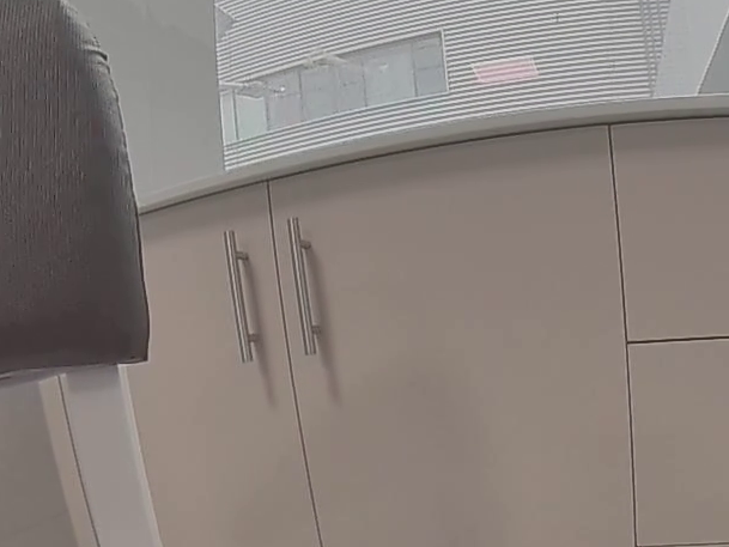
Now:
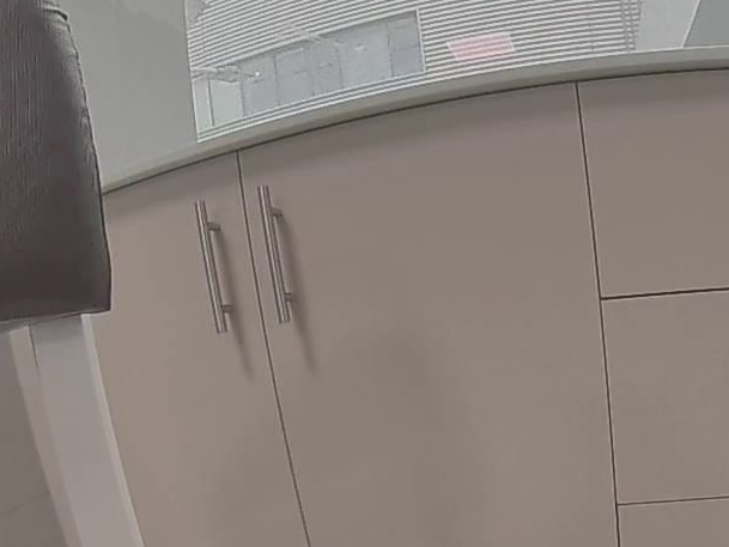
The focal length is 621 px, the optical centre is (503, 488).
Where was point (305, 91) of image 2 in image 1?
[333, 114]
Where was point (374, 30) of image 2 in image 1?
[402, 55]
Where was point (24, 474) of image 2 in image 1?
[43, 491]
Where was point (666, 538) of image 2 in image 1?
out of view
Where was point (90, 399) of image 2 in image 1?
[126, 451]
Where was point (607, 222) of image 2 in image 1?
[635, 265]
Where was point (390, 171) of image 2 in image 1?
[420, 207]
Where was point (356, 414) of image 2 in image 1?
[378, 448]
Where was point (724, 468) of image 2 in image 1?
out of view
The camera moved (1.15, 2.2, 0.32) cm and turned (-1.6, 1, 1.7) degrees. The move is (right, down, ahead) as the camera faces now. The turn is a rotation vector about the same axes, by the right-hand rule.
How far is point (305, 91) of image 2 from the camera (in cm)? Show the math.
Match in image 1: (333, 114)
Lens distortion: too large to triangulate
Depth by eye ≈ 117.2 cm
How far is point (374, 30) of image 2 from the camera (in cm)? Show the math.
Match in image 1: (402, 55)
Lens distortion: too large to triangulate
Depth by eye ≈ 112.2 cm
